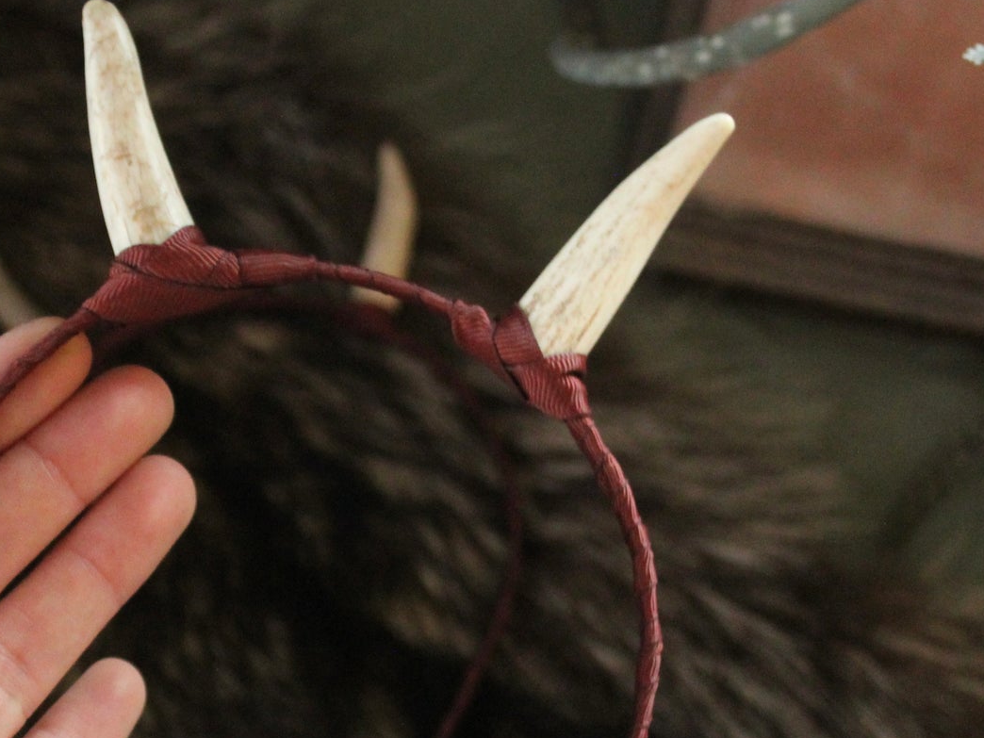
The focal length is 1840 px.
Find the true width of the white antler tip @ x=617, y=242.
It measures about 0.5 in.
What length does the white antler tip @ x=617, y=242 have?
Probably 2.2 in.
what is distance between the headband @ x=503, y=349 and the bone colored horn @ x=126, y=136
The distance is about 3.3 in.
